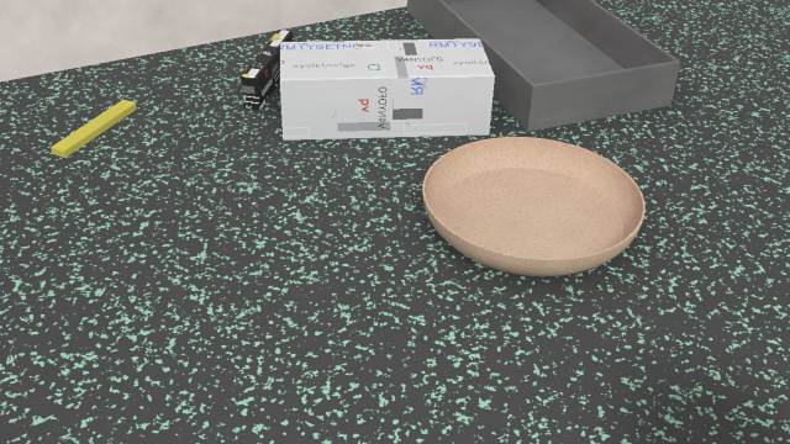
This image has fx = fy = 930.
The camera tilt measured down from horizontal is 36 degrees.
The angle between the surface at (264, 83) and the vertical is 0 degrees.
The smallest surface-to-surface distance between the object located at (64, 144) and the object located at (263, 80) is 0.068 m.
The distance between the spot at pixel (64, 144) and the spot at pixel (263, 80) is 0.128 m.
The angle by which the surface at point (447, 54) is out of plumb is 90 degrees.
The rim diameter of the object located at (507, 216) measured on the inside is 0.114 m.
